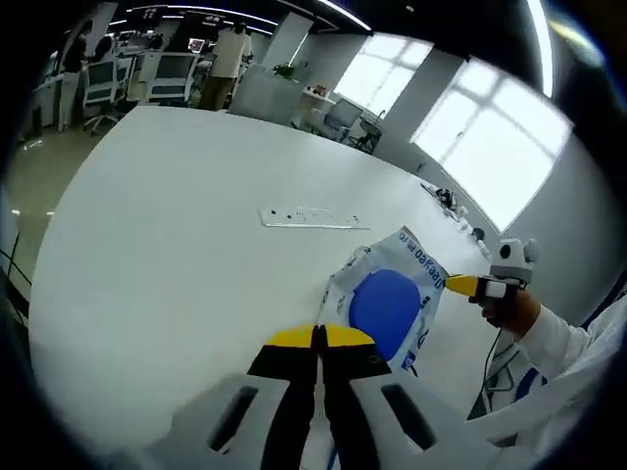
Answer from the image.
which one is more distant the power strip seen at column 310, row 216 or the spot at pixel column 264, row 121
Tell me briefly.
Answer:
The spot at pixel column 264, row 121 is the more distant one.
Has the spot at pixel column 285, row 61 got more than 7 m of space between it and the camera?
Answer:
No
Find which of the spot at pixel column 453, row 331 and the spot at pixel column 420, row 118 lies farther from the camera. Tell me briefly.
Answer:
The spot at pixel column 420, row 118 sits farther back.
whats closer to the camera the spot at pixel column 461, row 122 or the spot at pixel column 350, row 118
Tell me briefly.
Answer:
The spot at pixel column 461, row 122 sits closer.
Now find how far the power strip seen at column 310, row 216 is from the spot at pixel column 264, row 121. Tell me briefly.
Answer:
Roughly 0.57 m in a straight line.
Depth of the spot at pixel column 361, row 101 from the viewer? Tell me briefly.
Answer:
Looks like 3.21 m.
